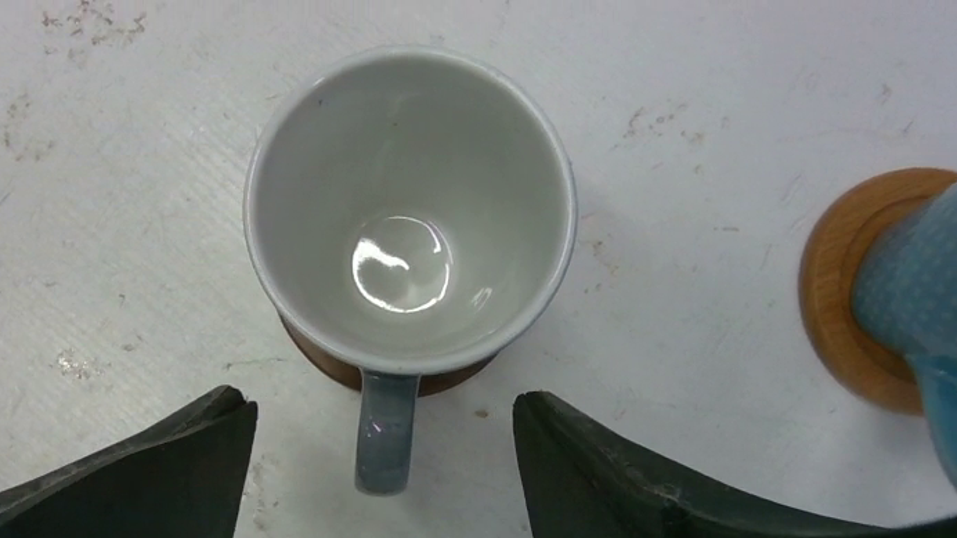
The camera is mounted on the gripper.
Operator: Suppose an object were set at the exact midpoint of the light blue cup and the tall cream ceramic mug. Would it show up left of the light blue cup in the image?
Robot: yes
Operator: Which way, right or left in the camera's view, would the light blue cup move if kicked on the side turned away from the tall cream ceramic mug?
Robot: left
